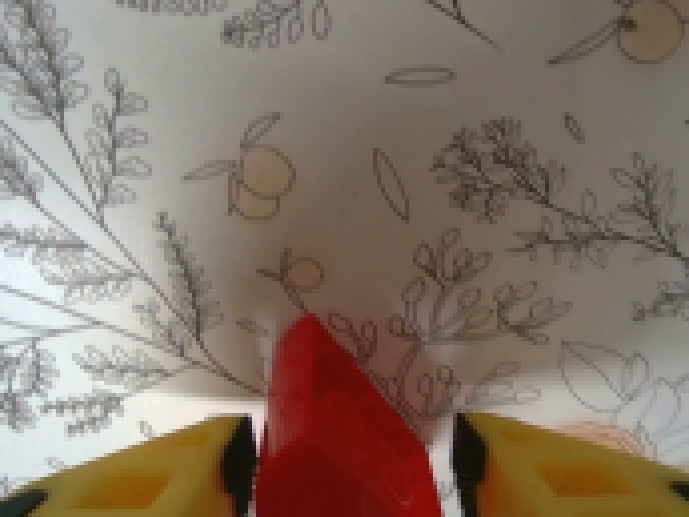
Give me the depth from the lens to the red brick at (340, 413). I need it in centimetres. about 8.3 centimeters
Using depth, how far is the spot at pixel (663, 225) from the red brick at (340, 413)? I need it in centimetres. about 7.0 centimeters
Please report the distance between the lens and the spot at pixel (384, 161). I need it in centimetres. about 8.1 centimeters
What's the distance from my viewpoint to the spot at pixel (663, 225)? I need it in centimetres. about 8.9 centimeters
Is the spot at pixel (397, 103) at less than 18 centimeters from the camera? yes
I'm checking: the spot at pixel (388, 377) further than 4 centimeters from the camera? yes
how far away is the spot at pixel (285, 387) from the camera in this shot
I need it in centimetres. about 8.3 centimeters
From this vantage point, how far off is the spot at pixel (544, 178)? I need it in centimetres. about 8.3 centimeters
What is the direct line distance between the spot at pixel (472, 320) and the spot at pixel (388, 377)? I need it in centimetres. about 2.2 centimeters
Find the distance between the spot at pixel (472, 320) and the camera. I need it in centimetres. about 9.6 centimeters
